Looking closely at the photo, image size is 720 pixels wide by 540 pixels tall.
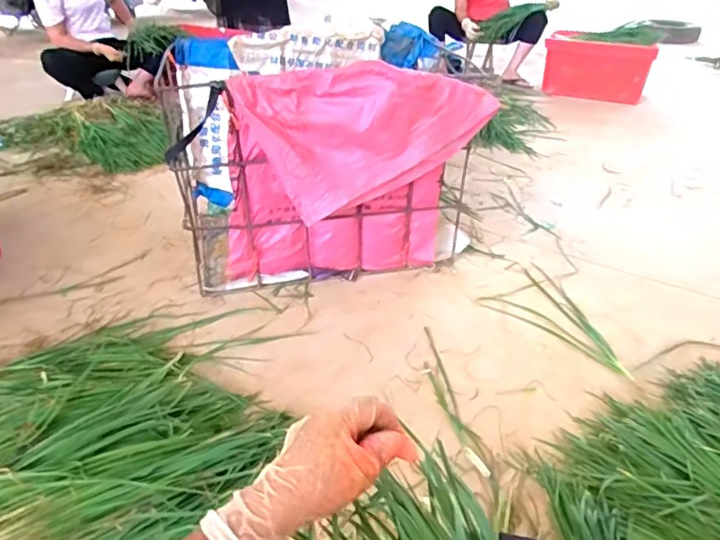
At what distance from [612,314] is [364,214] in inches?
29.05

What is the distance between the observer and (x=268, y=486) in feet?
1.28

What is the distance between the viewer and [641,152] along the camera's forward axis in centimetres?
256.8

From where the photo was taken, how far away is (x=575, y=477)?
102.8 centimetres

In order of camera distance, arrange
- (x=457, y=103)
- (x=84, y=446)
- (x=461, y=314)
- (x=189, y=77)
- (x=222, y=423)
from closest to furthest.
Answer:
(x=84, y=446)
(x=222, y=423)
(x=457, y=103)
(x=461, y=314)
(x=189, y=77)

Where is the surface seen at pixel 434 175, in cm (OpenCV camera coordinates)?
(20.4, -25.8, 147.5)

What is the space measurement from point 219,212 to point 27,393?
93.6 centimetres

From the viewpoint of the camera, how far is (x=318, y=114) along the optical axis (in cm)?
126.9

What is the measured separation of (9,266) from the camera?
1631mm

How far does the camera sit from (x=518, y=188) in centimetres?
216.8

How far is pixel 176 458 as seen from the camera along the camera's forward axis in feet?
3.18

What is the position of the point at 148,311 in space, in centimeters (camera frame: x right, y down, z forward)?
(-56.9, 11.0, 145.6)

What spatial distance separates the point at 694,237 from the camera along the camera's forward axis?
179.2 centimetres

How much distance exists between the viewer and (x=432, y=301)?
4.910ft

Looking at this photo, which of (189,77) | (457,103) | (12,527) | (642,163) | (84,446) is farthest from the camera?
(642,163)

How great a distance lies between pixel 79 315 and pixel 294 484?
1.25 m

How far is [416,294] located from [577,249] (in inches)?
25.07

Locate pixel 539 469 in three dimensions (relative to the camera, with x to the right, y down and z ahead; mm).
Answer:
(352, 391, 1061)

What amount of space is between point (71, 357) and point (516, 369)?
3.424 feet

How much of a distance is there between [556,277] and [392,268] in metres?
0.50

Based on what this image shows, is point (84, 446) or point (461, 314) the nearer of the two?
point (84, 446)

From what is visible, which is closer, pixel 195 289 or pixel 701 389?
pixel 701 389

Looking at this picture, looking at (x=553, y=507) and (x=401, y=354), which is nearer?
(x=553, y=507)
